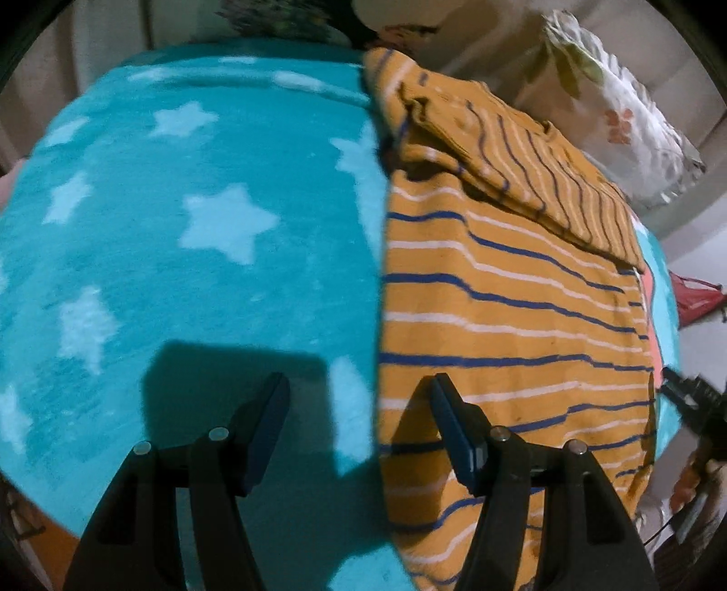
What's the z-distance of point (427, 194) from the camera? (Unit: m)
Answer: 0.176m
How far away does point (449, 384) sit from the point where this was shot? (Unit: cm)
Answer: 10.7cm
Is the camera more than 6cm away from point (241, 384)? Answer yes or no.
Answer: Yes
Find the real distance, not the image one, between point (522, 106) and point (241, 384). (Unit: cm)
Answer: 49.4cm
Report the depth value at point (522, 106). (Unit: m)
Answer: 0.295m
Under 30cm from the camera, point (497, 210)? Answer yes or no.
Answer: Yes
